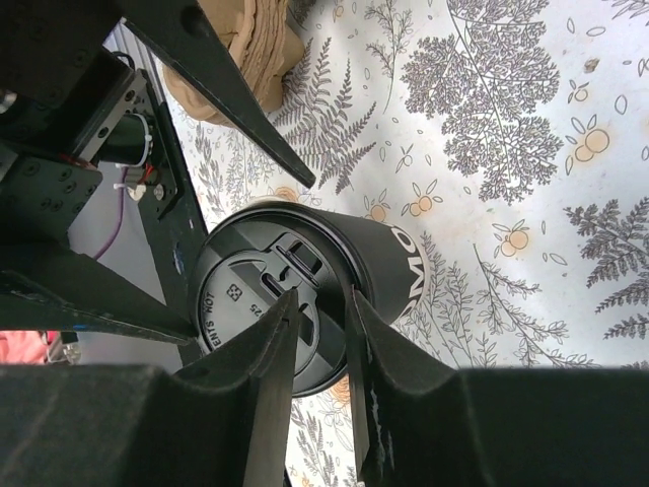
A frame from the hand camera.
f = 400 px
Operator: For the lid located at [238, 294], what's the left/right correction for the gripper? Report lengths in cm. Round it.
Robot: 4 centimeters to the left
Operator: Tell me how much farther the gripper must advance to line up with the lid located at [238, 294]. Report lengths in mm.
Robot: about 17 millimeters
